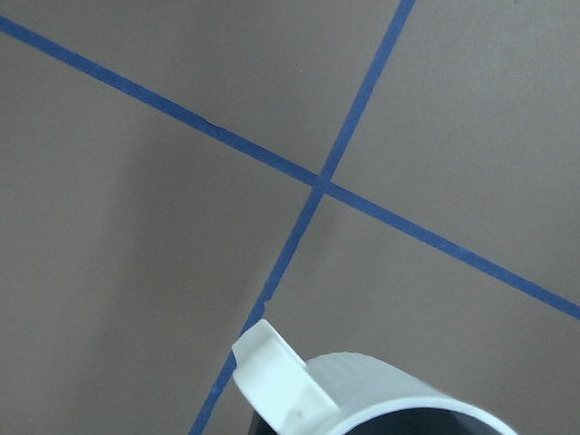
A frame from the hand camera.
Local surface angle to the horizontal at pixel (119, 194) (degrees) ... 0 degrees
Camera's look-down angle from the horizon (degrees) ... 84 degrees
